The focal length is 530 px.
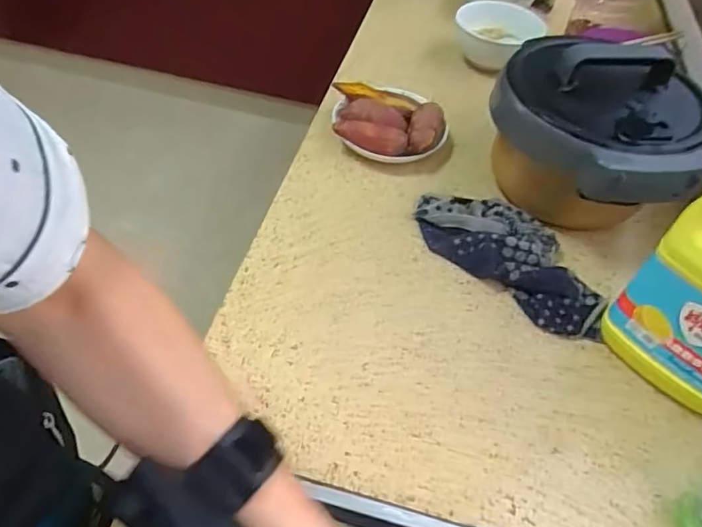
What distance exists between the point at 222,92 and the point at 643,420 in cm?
203.9

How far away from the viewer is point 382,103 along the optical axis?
0.798 m

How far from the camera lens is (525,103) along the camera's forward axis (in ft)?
2.182

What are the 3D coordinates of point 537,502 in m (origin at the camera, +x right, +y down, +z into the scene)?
(0.172, 0.220, 0.502)

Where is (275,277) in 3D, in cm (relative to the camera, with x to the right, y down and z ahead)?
(-9.1, 1.6, 63.4)

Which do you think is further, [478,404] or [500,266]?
[500,266]

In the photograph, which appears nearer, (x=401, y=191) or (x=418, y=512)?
(x=418, y=512)

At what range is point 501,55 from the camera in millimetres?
955

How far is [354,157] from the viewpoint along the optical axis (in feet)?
2.588

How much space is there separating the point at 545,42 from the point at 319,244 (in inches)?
16.25

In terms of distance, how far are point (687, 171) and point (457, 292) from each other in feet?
0.931

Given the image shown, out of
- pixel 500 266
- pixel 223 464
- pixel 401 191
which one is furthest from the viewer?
pixel 401 191

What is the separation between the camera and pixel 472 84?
98.4 cm

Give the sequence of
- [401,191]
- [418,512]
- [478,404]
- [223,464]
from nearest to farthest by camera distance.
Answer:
[223,464] < [418,512] < [478,404] < [401,191]

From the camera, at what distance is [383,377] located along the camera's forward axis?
0.564m

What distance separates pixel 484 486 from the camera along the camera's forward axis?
0.506 m

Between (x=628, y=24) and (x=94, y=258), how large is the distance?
1105 mm

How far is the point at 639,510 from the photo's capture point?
0.507m

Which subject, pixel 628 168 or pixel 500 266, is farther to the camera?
pixel 500 266

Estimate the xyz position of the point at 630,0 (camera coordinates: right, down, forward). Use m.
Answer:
(0.529, -0.498, 0.989)

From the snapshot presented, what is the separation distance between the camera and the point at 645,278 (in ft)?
1.730

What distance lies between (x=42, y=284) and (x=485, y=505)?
0.419 meters

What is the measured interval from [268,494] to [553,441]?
345 mm
